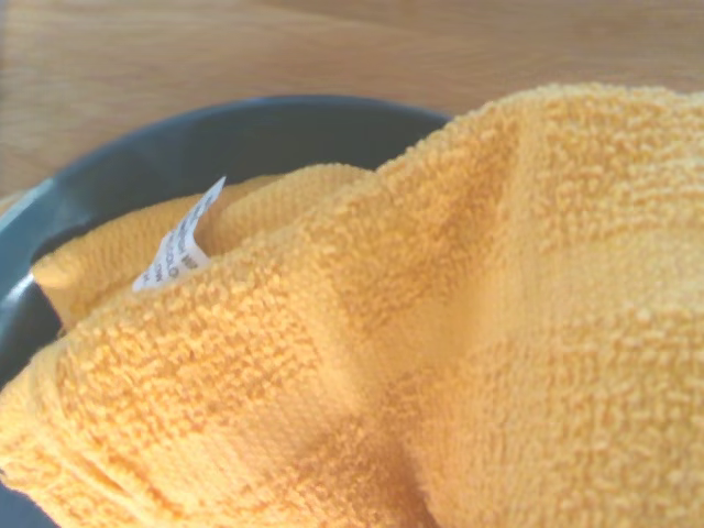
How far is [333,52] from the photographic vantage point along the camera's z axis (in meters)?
0.194

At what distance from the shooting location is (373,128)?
0.174 metres

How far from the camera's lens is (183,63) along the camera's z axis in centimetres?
18.8

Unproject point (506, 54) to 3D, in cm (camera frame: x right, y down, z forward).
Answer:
(4.4, -6.5, 20.1)

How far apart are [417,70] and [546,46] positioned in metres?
0.041

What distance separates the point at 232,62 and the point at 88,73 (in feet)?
0.130

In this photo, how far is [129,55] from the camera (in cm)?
18.6

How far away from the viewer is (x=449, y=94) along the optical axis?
0.653 ft

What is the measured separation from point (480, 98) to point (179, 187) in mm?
93

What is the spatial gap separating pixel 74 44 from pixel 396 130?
93mm

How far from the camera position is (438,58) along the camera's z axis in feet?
0.650

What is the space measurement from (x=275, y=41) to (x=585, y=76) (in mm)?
95

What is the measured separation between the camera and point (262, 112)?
6.80 inches

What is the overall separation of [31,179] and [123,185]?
0.032 metres

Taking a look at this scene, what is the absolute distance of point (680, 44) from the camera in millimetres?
209

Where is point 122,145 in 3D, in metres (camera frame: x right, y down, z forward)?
(-0.061, -0.031, 0.170)

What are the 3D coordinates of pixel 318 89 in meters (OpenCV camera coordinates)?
(-0.013, -0.052, 0.193)

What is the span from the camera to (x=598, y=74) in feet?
0.674
